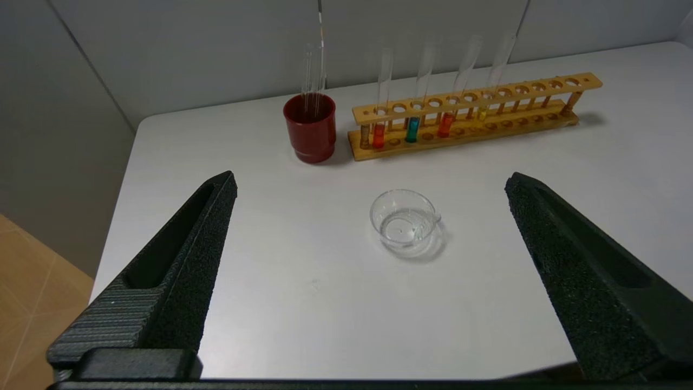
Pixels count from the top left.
Query: What gripper opening do I need for the red cup at x=311, y=128? Use cm.
Result: The red cup at x=311, y=128 is approximately 7.1 cm in width.
Query: How long would a straight line from the wooden rack at x=511, y=118 to the red cup at x=311, y=128 be? Use cm.
Result: The distance of the wooden rack at x=511, y=118 from the red cup at x=311, y=128 is about 35.4 cm.
Query: Guess the length of the red cup at x=311, y=128. Use cm.
Result: Measured end to end, the red cup at x=311, y=128 is approximately 10.9 cm.
